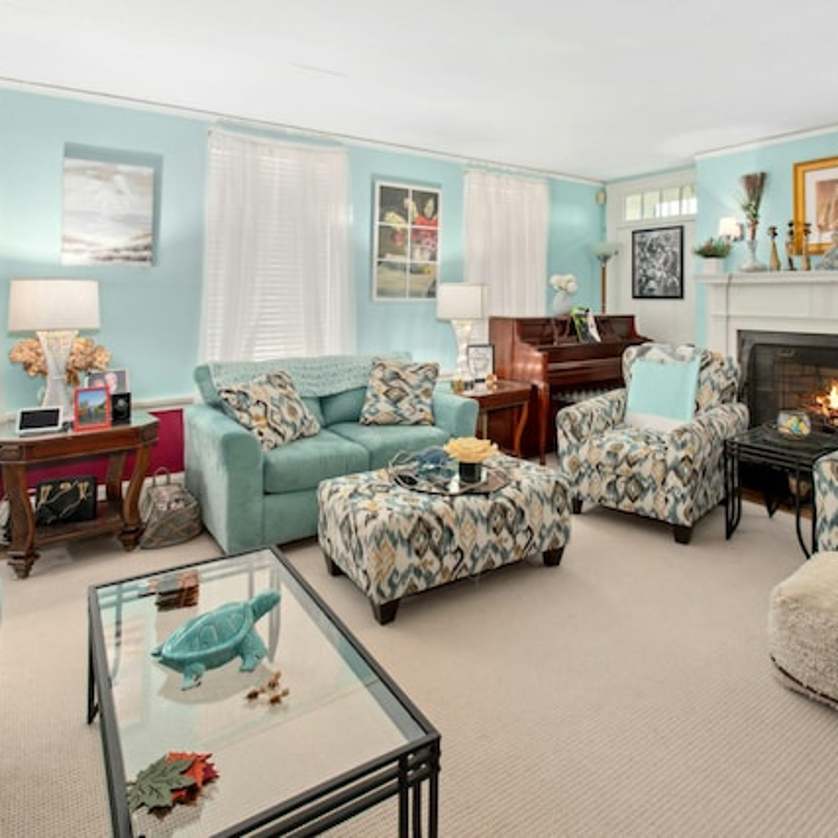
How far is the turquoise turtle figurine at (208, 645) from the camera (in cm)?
178.0
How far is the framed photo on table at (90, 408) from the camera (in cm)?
347.3
